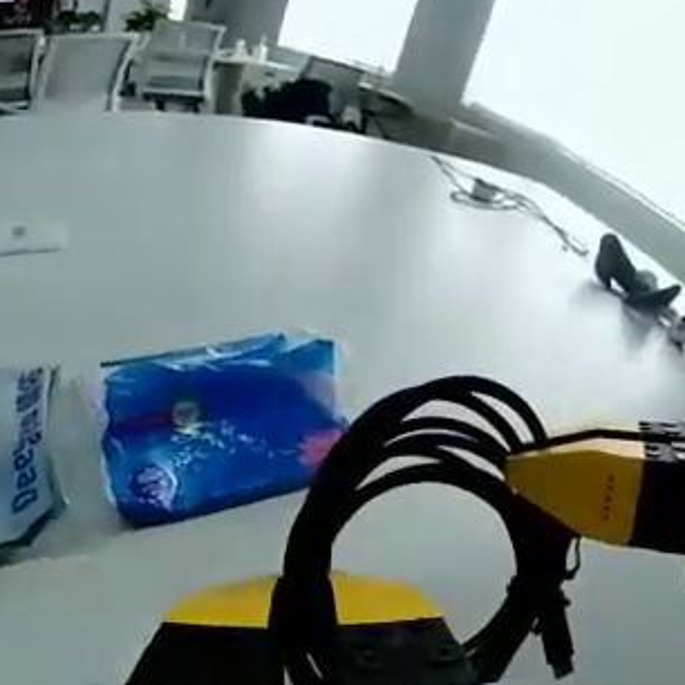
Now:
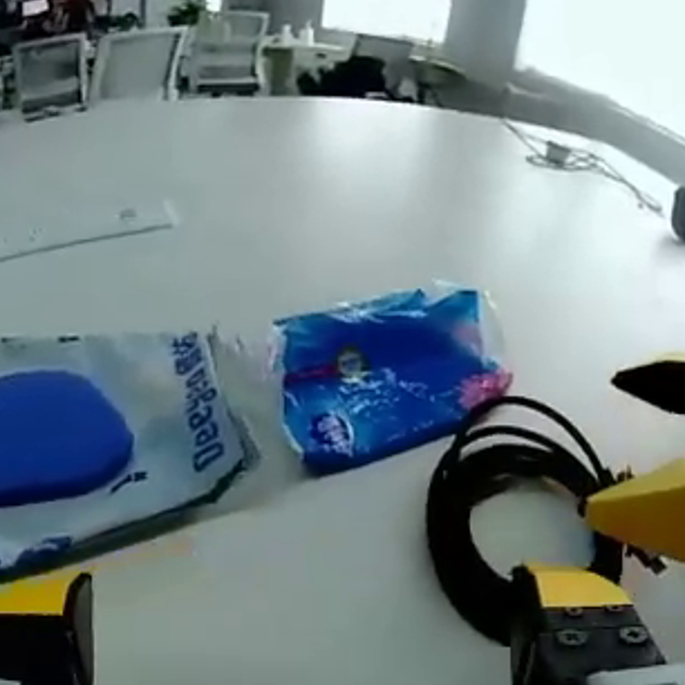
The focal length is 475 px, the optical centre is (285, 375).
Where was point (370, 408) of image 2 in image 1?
[200, 461]
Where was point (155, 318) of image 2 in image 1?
[19, 349]
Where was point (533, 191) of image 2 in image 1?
[451, 229]
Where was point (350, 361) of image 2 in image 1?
[186, 410]
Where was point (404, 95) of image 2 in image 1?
[346, 121]
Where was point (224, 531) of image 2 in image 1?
[38, 574]
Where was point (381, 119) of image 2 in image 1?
[311, 146]
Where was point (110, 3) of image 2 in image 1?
out of view
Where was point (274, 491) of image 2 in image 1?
[90, 539]
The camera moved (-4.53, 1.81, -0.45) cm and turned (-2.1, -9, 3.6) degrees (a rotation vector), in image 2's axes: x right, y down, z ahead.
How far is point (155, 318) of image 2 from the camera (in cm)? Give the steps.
In image 1: (19, 349)
Lens distortion: too large to triangulate
Depth ≈ 28.6 cm
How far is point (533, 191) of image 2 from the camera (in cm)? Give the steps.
In image 1: (451, 229)
Lens distortion: too large to triangulate
Depth ≈ 57.9 cm
